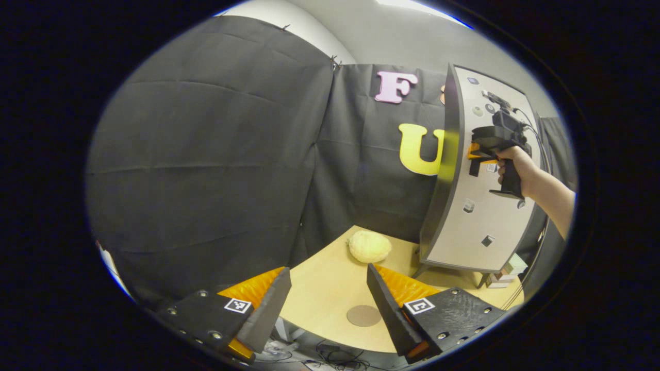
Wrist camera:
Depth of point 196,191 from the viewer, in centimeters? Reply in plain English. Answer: From the viewpoint of this photo, point 196,191 is 56.7cm away.
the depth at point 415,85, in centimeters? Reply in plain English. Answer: The range from the camera to point 415,85 is 76.7cm.
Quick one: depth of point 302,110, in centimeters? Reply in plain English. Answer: From the lens, point 302,110 is about 92.4cm away.
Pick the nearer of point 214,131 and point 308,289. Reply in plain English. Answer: Of point 214,131 and point 308,289, the camera is closer to point 308,289.
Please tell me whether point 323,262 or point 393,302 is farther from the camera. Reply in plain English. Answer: In terms of distance to the camera, between point 323,262 and point 393,302 the larger belongs to point 323,262.
